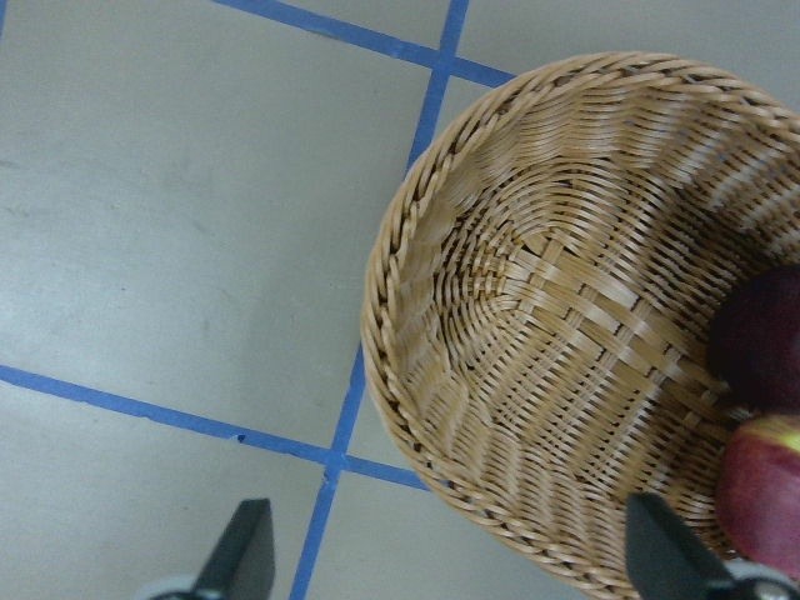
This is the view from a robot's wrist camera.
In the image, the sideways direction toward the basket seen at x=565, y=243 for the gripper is right.
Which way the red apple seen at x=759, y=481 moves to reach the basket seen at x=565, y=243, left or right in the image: left.
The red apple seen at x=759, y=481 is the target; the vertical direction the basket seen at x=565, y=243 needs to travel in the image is down.
